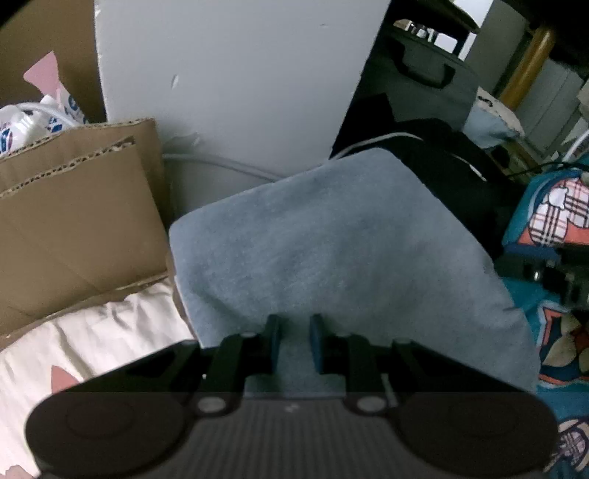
How far apart, point to point, are the surface at (111, 367) and the cardboard box at (74, 221)? Answer in centimetres. Reply in plain English.
Answer:
~14.4 cm
the cardboard box at (74, 221) vs the surface at (111, 367), which is further away
Reply in plain English.
Answer:
My answer is the surface at (111, 367).
What distance is the surface at (265, 48) from the camera at? Answer in centimetres. Reply in plain English.
Answer:
Depth: 15.5 cm.
I want to know how far the surface at (179, 76) is from the camera. Answer in centimetres. Reply in plain English.
Answer:
Maybe 13.4 cm.
Find the depth of the surface at (445, 55). Answer in centimetres. Reply in plain English.
Answer:
Its depth is about 38.1 cm.
How far is the surface at (80, 368) from me, looking through this camera? Answer in centimetres. Reply in plain English.
Answer:
About 18.8 cm.
